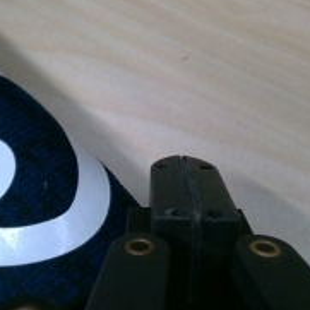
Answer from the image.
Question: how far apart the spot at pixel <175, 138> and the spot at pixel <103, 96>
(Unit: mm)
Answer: around 35 mm

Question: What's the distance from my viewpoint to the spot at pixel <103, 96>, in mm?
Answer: around 149 mm

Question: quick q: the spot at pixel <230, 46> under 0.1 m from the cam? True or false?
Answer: false

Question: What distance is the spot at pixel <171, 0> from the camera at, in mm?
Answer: around 162 mm

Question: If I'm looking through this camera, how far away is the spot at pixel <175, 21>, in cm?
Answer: around 15.8 cm

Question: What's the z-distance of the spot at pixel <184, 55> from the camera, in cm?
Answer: around 15.1 cm

